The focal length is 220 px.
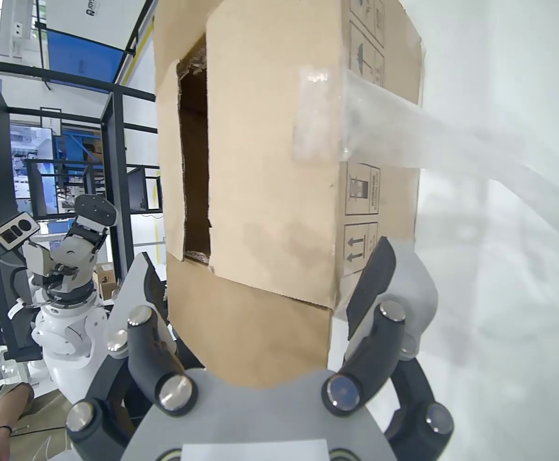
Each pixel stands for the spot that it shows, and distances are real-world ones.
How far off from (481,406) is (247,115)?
0.350 meters

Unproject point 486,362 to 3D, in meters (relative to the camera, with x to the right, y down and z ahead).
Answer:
(0.198, 0.126, 0.207)

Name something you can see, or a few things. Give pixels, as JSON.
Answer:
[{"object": "loose tape strip", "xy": [388, 119]}]

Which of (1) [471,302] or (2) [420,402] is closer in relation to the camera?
(2) [420,402]

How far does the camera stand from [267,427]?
0.057 m

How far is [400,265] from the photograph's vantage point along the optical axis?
75mm

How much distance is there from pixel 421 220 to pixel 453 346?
0.133 metres

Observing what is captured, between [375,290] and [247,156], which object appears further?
[247,156]

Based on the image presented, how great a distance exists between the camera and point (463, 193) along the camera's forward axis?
0.209 metres

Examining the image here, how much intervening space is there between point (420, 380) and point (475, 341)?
0.691ft

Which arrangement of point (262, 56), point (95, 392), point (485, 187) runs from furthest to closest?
point (485, 187)
point (262, 56)
point (95, 392)

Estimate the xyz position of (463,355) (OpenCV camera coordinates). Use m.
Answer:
(0.185, 0.126, 0.221)

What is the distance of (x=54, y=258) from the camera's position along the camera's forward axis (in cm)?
26.4

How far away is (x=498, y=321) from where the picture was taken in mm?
199

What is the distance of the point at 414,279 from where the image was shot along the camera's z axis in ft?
0.240

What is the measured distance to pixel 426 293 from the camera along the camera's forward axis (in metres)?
0.072

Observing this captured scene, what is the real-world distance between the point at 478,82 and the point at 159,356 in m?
0.302

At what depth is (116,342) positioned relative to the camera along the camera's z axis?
0.067 metres
